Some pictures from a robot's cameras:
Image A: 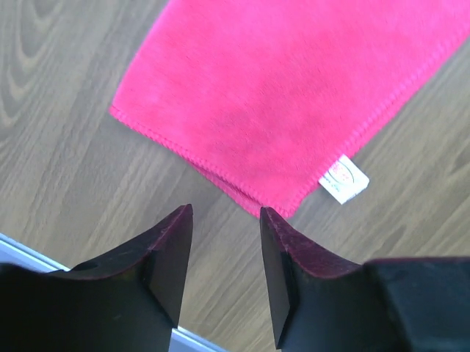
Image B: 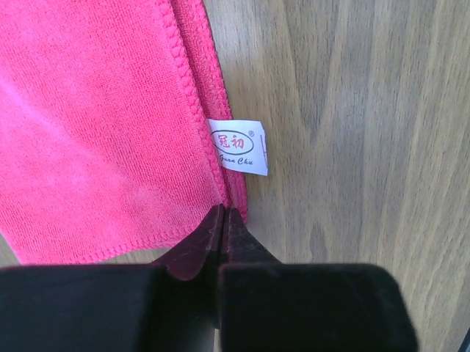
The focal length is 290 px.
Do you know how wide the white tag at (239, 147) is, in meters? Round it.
0.02 metres
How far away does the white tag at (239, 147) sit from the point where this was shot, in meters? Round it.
0.13 metres
